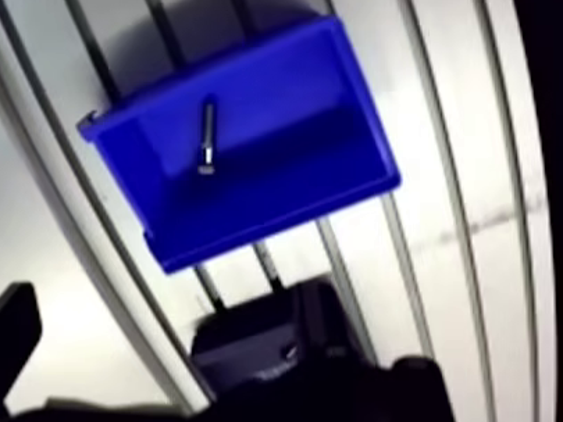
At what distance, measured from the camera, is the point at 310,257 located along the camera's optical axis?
0.399 meters

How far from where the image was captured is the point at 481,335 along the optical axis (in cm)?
44.6

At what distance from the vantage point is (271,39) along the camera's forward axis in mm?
257

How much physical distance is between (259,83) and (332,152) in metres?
0.064

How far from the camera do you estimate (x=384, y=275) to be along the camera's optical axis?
0.407m

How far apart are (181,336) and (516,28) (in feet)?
1.152

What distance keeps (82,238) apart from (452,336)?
1.041 ft

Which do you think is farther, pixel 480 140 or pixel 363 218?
pixel 363 218

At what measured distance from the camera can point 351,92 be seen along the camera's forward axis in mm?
338

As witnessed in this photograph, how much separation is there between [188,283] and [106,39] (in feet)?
0.638

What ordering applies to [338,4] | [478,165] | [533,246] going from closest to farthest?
[338,4] < [478,165] < [533,246]

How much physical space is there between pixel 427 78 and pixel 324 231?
0.134m

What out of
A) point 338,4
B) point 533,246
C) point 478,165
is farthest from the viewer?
point 533,246

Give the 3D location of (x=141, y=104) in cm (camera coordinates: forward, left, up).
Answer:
(27.1, 7.3, 5.6)

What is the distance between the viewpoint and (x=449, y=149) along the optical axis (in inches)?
14.45

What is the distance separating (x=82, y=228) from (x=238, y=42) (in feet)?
0.599

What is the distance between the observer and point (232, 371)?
43.6 cm

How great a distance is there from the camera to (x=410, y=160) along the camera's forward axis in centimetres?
36.5

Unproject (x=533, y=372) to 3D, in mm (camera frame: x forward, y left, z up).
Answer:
(472, -253, -158)

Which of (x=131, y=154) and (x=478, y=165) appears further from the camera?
(x=478, y=165)

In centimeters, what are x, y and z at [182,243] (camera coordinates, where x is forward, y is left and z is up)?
(32.5, 6.1, -2.0)

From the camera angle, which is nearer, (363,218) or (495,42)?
(495,42)

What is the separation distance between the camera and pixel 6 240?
1.230 feet
